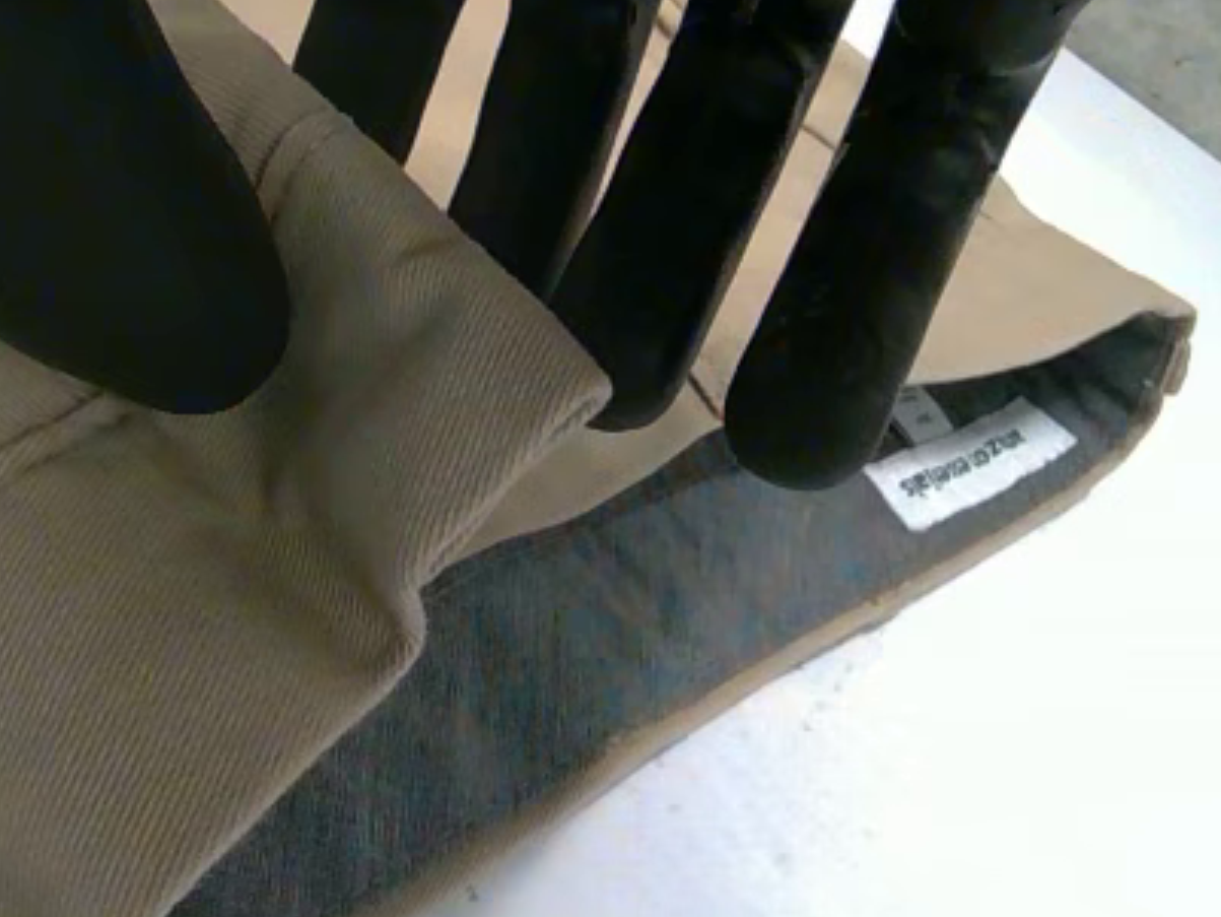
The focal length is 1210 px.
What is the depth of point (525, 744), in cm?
15.5
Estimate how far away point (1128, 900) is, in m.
0.195
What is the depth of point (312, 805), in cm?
13.6
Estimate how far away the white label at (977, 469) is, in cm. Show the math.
Physical size ≈ 1.6 cm
Edge pixels: (959, 431), (990, 497)
Apparent size = √((990 - 959)² + (497 - 431)²) = 73 px
Distance from the camera = focal length · physical size / apparent size = 1210 · 1.6 / 73 = 26.5 cm
